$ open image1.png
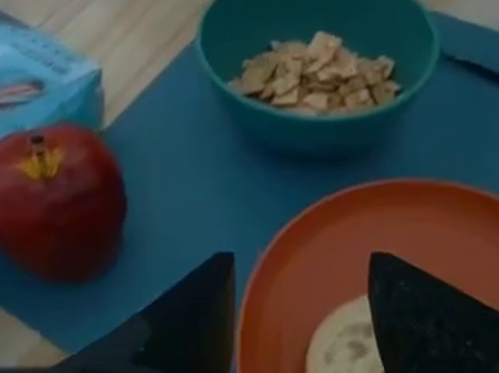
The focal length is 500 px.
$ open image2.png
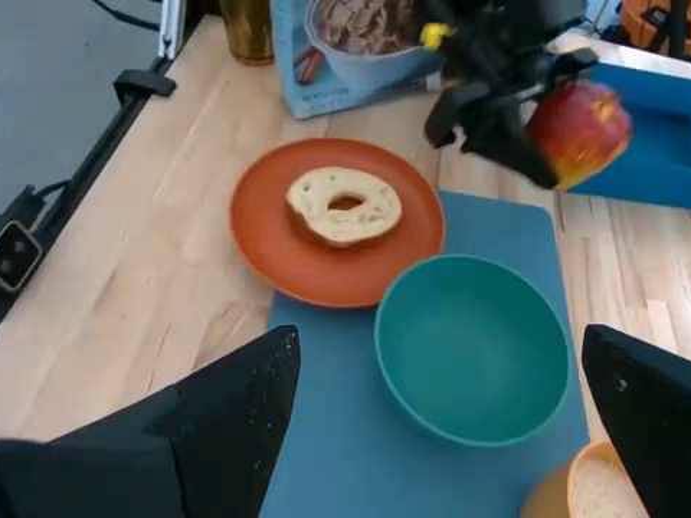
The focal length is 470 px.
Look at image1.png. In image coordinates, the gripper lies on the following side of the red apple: right.
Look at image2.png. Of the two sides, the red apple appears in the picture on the right.
